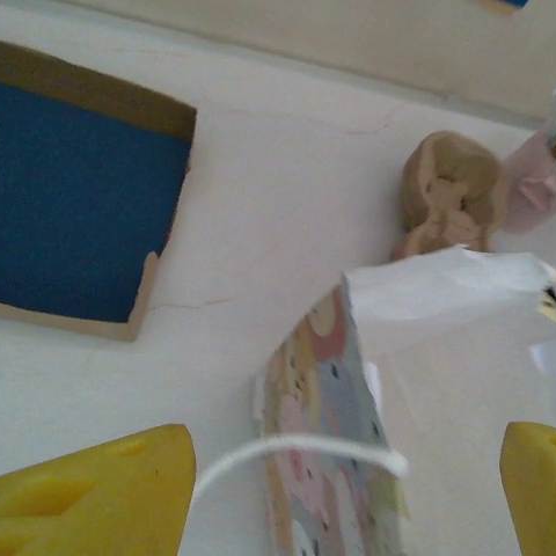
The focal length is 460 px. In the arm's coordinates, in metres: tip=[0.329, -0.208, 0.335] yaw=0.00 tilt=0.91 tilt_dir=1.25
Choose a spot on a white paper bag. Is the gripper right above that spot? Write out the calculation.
White paper bag: pixel (467, 371)
Going straight down, the gripper lands at: (202, 462)
Offset right in the image ≈ 0.260 m
Offset up in the image ≈ 0.089 m
Image right, in the arm's axes = (cos(yaw), sin(yaw)) = (cos(0.00), sin(0.00)) = (1.000, 0.000)
Image up, in the arm's axes = (-sin(yaw), cos(yaw)) = (0.000, 1.000)
Move = offset right × image right + offset up × image up = 0.260 × (1.000, 0.000) + 0.089 × (0.000, 1.000) = (0.260, 0.089) m
Target = tip + move = (0.329, -0.208) + (0.260, 0.089) = (0.589, -0.119) m
Length of the move = √(0.260² + 0.089²) = 0.275 m
Lined up (within 0.02 m)? 0.275 ≥ 0.02, so no
